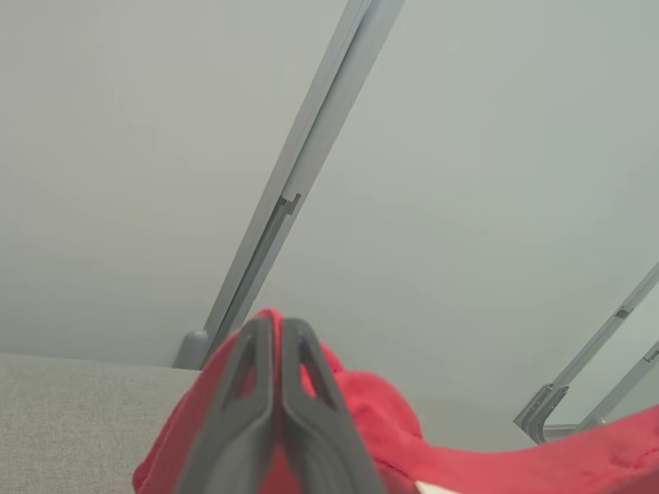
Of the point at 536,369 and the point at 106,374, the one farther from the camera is the point at 536,369.
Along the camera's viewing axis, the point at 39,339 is 64.0 centimetres out.
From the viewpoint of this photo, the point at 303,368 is 8.8 centimetres away.
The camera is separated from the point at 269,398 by 7.9 centimetres.
